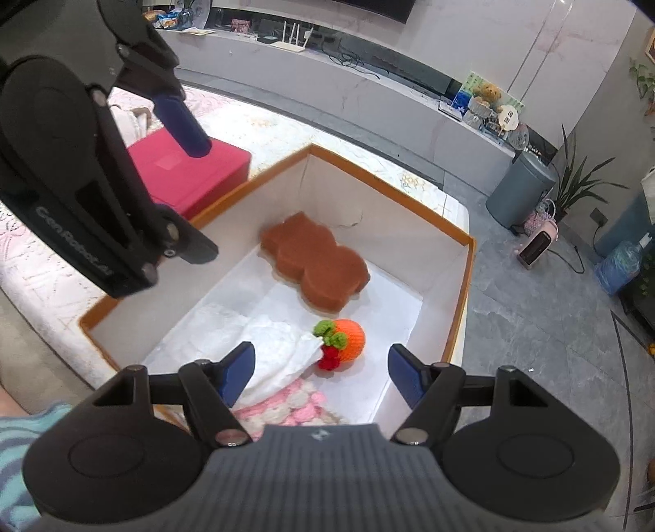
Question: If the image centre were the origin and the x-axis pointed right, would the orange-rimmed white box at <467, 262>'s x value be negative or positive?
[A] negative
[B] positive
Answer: [B] positive

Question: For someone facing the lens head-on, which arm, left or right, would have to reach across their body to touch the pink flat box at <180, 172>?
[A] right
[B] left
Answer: [B] left

